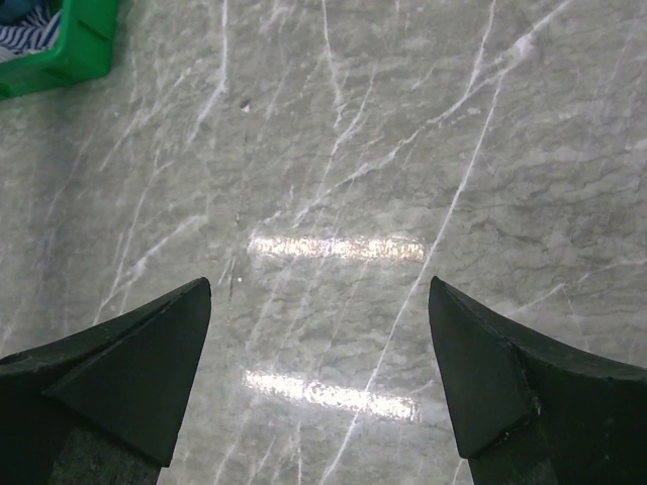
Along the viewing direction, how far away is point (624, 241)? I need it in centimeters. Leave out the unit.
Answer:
24.0
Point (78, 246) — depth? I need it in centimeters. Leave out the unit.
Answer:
43.6
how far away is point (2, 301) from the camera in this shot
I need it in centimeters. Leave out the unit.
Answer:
47.8
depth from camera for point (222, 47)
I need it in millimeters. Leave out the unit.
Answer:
390
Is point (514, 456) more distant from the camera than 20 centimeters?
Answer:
no
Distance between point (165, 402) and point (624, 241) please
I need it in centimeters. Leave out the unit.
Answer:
26.4
